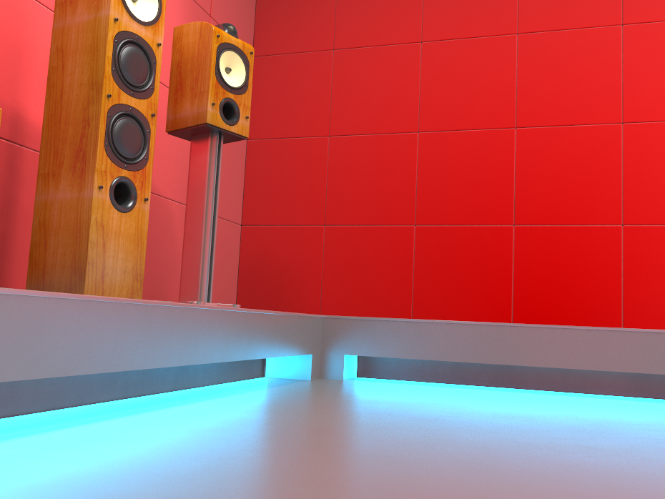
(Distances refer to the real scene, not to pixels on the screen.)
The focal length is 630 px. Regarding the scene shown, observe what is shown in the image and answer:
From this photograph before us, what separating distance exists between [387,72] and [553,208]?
1.16m

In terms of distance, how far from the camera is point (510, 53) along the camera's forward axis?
10.7 ft

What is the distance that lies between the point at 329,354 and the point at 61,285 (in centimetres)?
114

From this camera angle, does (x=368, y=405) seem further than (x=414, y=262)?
No

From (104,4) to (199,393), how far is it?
3.66ft

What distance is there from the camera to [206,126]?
2.24m

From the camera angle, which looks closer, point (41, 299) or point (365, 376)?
point (41, 299)

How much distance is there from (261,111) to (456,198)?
1.24 meters

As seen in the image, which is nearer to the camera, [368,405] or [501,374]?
[368,405]

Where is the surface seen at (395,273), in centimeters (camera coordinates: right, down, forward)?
(33, 13, 330)

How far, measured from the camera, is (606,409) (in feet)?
6.28

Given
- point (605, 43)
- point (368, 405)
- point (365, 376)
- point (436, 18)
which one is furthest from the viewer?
point (436, 18)

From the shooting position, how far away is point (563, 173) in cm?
310

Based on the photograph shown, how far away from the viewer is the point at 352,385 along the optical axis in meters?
2.30

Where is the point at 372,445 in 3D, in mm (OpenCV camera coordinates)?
(73, 362, 1165)

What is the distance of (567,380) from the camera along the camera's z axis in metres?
2.42

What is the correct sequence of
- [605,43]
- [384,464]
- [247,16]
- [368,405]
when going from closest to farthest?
[384,464] < [368,405] < [605,43] < [247,16]

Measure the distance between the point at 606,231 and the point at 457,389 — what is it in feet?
4.10

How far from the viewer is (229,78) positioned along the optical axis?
7.66ft

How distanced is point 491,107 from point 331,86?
2.94 ft

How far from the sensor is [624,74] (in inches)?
121

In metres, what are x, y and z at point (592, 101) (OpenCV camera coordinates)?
(1.28, -0.73, 3.10)

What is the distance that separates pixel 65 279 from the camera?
168 cm
